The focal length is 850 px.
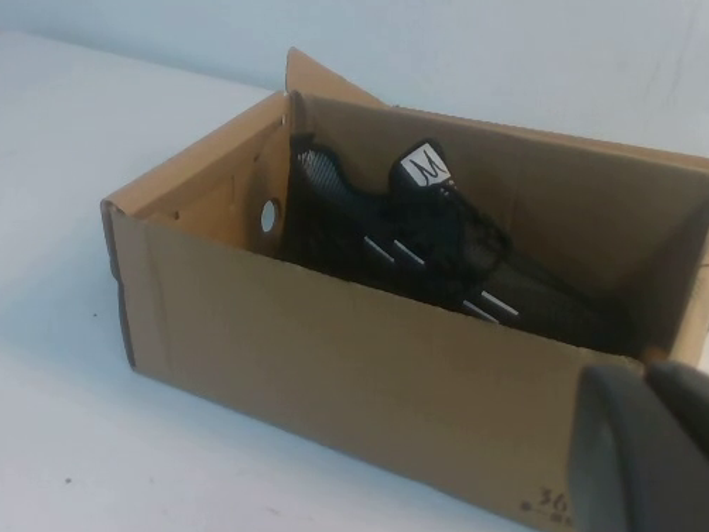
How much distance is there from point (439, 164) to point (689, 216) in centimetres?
15.7

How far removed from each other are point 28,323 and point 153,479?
7.64 inches

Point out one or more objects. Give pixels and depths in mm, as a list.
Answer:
- shoe (434, 247): 559 mm

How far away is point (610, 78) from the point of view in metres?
0.789

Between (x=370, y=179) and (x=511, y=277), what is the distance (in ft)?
0.497

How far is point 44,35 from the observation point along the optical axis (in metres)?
1.183

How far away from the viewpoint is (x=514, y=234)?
2.009 feet

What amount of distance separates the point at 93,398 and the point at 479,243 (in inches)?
10.56

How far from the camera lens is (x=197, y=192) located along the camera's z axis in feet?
1.852

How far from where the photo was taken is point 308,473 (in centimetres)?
48.4

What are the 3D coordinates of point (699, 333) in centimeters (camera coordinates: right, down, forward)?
(16.7, 3.3, 42.4)

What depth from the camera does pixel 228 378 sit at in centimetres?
51.2

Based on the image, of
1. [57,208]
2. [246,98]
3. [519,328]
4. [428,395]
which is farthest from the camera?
[246,98]

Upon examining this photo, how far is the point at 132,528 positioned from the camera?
449 millimetres

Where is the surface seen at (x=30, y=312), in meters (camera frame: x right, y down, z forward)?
(-0.240, 0.035, 0.620)

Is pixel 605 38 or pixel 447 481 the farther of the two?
pixel 605 38

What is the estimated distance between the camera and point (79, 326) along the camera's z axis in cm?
60.4

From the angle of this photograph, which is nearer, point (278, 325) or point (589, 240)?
point (278, 325)
